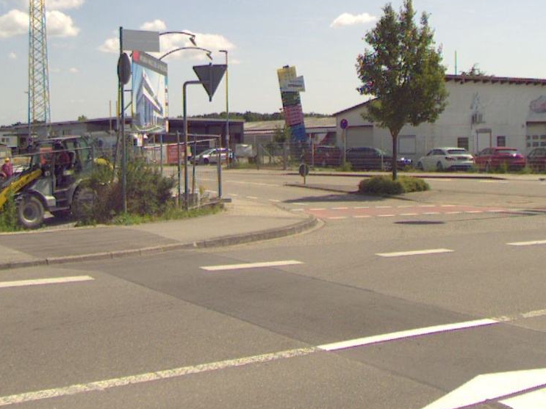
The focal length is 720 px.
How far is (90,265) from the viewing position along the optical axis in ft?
27.2

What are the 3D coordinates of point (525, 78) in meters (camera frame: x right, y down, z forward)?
(18.00, -8.86, 54.13)

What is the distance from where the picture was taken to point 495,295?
296 inches

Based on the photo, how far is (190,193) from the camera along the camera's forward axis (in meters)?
18.5

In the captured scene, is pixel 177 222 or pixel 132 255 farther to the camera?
pixel 177 222

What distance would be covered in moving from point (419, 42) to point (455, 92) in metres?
22.8

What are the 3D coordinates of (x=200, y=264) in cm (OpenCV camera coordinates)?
(-87, 68, 863)

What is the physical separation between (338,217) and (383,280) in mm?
8505

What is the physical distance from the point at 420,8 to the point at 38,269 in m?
23.5

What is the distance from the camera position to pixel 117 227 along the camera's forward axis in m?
11.7

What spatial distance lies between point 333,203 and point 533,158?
21258 millimetres

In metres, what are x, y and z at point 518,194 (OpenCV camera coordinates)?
(7.67, -0.37, 24.08)

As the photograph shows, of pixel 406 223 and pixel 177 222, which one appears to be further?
pixel 406 223

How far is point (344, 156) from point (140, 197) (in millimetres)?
29294

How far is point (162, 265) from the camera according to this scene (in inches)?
337

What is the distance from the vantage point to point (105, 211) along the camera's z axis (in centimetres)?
1408

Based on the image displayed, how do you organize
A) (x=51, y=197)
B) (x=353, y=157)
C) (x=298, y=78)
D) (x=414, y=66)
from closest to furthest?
1. (x=51, y=197)
2. (x=414, y=66)
3. (x=353, y=157)
4. (x=298, y=78)

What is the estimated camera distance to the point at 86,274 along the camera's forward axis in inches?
305

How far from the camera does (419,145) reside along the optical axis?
1919 inches

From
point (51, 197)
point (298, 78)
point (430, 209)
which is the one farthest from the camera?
point (298, 78)

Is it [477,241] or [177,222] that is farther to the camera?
[177,222]

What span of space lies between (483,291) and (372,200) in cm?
1525

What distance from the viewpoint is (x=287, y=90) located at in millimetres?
56718
